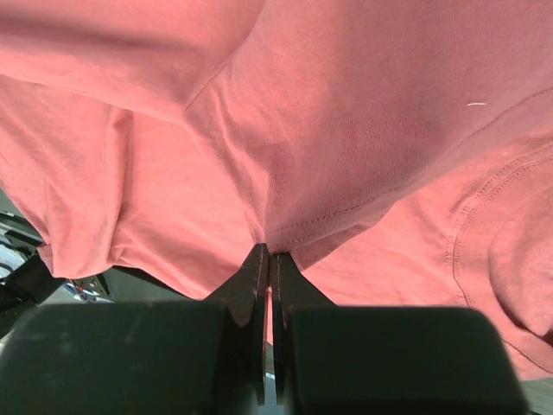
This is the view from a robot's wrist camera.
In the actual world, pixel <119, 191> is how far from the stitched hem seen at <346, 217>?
23.9 cm

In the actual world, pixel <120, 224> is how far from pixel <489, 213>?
33.6 cm

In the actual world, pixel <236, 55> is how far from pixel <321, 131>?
6.4 cm

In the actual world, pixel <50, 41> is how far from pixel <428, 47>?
22.0 cm

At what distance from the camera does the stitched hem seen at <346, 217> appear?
14.7 cm

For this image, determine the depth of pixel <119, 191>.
30.8 cm

